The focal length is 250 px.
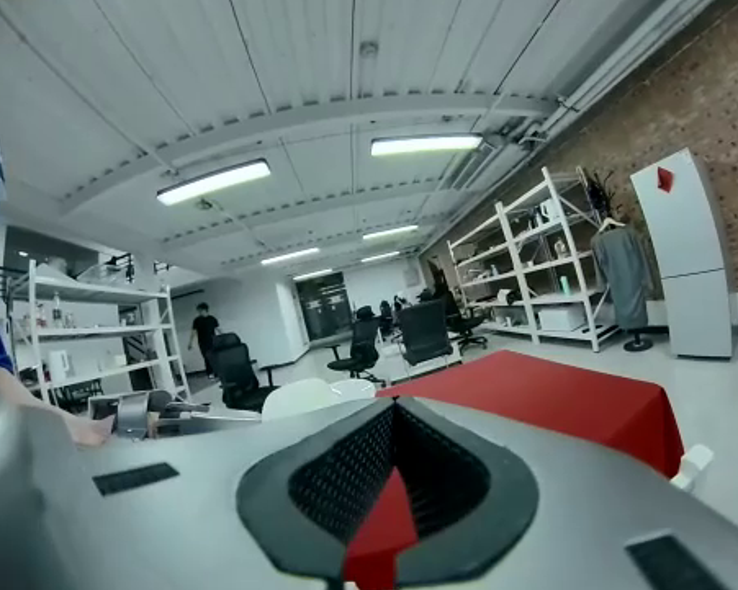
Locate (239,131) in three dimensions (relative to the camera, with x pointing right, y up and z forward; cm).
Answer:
(-111.5, 133.8, 173.1)

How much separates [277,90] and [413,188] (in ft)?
7.43

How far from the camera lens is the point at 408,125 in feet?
6.88

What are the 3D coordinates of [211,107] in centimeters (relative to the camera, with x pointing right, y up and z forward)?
(-126.7, 142.6, 148.3)

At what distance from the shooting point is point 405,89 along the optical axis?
5.351 feet

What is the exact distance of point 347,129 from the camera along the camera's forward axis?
2083 mm

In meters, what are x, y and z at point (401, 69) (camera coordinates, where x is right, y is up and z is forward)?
(0.203, 1.692, 1.430)

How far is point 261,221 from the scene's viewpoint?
138.29 inches

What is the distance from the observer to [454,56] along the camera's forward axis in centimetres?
129.7

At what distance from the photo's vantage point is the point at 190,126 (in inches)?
63.30

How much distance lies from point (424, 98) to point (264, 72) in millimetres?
1279

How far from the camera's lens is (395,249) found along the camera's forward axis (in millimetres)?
4856

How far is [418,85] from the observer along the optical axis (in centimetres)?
160.1

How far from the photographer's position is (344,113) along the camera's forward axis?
5.600ft
